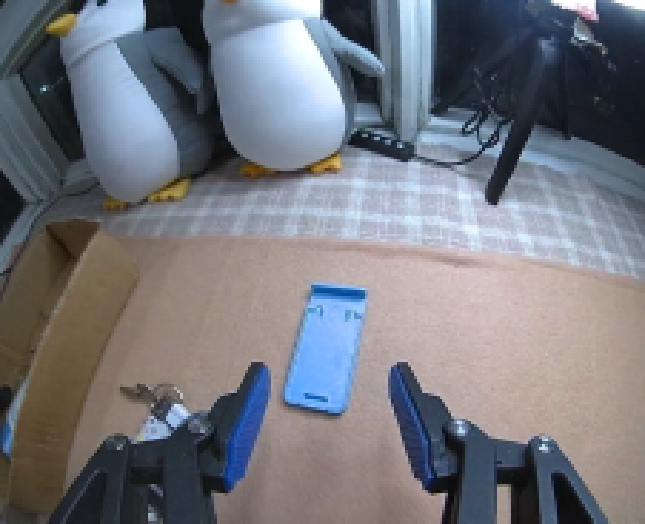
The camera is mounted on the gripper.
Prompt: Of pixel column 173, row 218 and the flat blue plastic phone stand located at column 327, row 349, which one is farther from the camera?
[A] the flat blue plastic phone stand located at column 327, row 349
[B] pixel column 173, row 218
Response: B

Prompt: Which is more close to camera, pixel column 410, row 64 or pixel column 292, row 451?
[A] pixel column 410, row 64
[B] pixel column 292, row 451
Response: B

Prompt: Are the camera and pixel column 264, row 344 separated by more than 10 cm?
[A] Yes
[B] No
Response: A

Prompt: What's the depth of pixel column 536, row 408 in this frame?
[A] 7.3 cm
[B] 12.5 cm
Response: B

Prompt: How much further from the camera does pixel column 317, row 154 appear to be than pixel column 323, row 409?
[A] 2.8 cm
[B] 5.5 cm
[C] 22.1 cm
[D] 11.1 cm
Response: D

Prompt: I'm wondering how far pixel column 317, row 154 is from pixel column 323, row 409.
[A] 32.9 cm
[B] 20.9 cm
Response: B

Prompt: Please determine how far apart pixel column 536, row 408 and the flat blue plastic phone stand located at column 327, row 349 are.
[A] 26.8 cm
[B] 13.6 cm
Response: B

